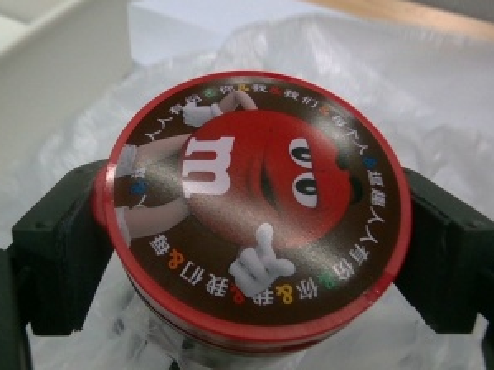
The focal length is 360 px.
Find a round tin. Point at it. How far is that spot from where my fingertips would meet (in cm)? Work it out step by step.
Where the fingertips would meet: at (247, 192), depth ≈ 11.2 cm
Round tin: at (251, 210), depth ≈ 7.4 cm
Forward = object depth - fingertip depth = 7.4 - 11.2 = -3.8 cm
Right of the fingertips ≈ -0.2 cm
Down from the fingertips ≈ 0.2 cm
Total distance = √(forward² + right² + down²) = √((-3.8)² + (-0.2)² + 0.2²) = 3.8 cm
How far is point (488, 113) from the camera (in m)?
0.254
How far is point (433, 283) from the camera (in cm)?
7.5
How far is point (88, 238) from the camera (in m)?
0.079
